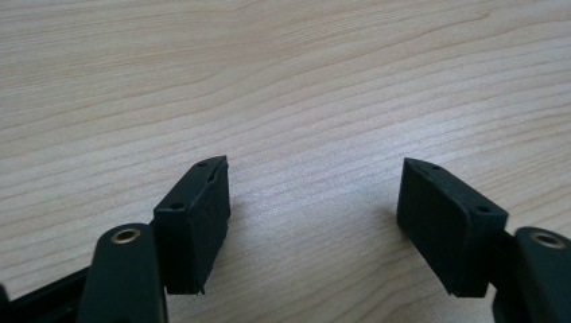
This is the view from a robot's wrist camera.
- distance from camera to point [8, 139]: 0.12 m
- distance camera to point [446, 109]: 0.13 m
- depth at point [371, 234]: 0.10 m
- camera depth of point [2, 167]: 0.12 m
